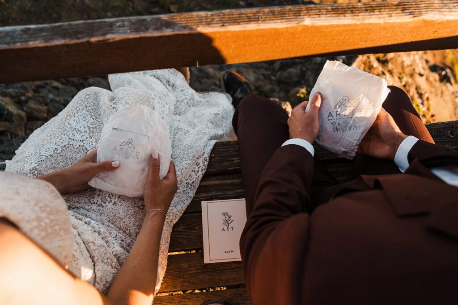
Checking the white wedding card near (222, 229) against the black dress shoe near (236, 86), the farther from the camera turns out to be the black dress shoe.
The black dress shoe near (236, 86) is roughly 4.6 inches across.
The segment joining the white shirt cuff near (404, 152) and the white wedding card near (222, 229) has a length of 20.0 inches.
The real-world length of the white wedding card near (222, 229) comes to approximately 6.8 inches.
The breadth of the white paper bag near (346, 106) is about 6.9 inches.
